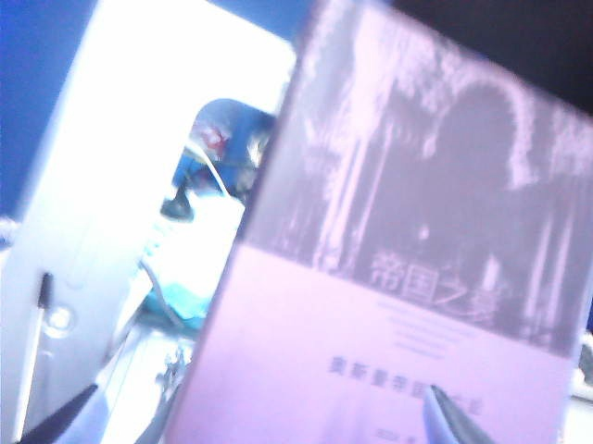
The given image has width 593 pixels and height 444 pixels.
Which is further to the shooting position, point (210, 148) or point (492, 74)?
point (210, 148)

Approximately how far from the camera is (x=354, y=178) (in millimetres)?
150

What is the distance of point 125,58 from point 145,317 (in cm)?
23.3

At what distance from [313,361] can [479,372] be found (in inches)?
2.59

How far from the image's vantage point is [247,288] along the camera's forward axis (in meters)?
0.141

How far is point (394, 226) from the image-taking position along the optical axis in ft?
0.505

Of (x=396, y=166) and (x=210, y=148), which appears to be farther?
(x=210, y=148)

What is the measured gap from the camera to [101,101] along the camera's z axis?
16.3 centimetres

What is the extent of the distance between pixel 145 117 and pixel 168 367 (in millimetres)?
218

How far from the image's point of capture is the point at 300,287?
0.145 meters

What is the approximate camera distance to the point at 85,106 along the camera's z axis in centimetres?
16.2

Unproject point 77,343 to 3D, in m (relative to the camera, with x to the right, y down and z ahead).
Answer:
(-0.088, 0.047, 0.164)

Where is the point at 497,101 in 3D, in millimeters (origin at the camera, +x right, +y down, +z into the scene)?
(74, -47, 162)

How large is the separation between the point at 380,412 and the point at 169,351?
0.228 meters

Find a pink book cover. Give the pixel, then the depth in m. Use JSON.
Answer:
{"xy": [390, 278], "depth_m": 0.154}

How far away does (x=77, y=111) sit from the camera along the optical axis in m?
0.161

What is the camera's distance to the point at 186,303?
1.171 ft
